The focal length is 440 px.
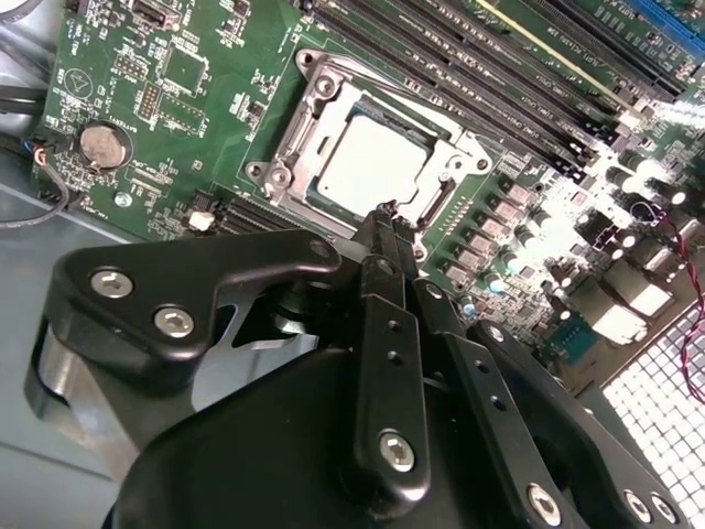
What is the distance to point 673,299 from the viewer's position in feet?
0.70

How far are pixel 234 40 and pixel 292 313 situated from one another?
0.441ft

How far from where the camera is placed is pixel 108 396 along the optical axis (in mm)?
67

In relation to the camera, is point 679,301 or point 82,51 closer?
point 82,51

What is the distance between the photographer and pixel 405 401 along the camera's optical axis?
74 mm

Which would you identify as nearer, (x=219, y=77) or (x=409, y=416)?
(x=409, y=416)

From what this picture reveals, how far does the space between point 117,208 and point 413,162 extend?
15.0 cm

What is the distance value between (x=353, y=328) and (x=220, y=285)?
0.097 feet

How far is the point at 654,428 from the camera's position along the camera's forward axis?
0.20 m

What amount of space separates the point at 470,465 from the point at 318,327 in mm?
50

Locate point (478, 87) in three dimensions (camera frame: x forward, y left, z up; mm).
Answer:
(189, -56, 76)

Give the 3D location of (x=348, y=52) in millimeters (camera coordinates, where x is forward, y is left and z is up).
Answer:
(184, 1, 89)

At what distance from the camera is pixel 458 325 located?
111mm

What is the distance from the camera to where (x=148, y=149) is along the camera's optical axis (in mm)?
205

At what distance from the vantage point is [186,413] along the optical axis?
0.07 m

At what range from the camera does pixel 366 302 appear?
0.324 feet

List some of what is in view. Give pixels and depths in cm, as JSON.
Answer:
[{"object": "cpu", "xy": [369, 166], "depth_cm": 20.1}, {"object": "green circuit board", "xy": [164, 110], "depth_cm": 19.7}]
